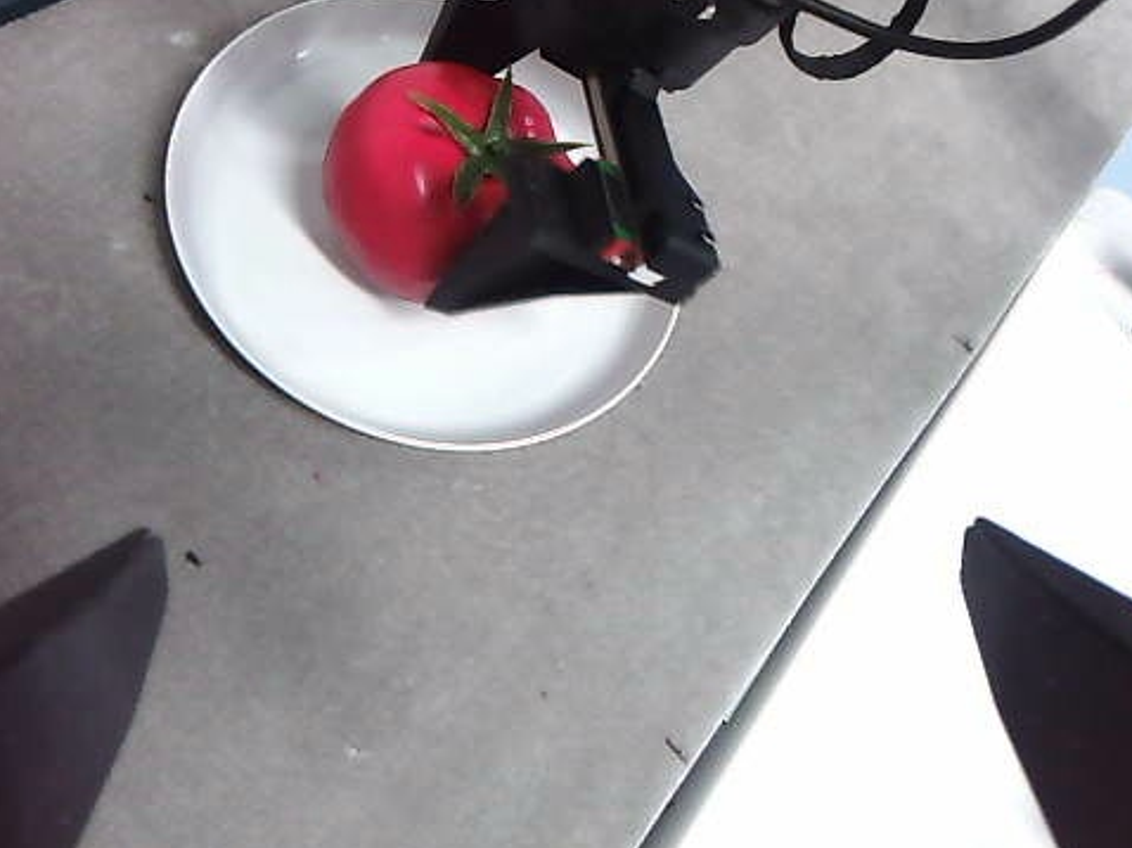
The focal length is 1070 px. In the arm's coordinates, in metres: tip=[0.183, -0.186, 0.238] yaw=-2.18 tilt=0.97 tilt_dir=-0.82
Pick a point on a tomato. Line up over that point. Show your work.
Tomato: pixel (396, 178)
Spot straight below the gripper: (342, 818)
Gap right in the picture ≈ -0.011 m, after correcting for the viewing angle (in raw pixels, the point is right of the landing spot)
Gap up in the picture ≈ 0.166 m
Picture right, in the arm's axes = (cos(yaw), sin(yaw)) = (cos(-2.18), sin(-2.18)) = (-0.572, -0.820)
Picture up, in the arm's axes = (-sin(yaw), cos(yaw)) = (0.820, -0.572)
Move = gap right * picture right + gap up * picture up = -0.011 * (-0.572, -0.820) + 0.166 * (0.820, -0.572) = (0.142, -0.086) m
Goal = tip + move = (0.183, -0.186) + (0.142, -0.086) = (0.325, -0.272) m
Length of the move = sqrt(0.142^2 + (-0.086)^2) = 0.166 m
Lined up already (within 0.02 m)? 0.166 >= 0.02, so no
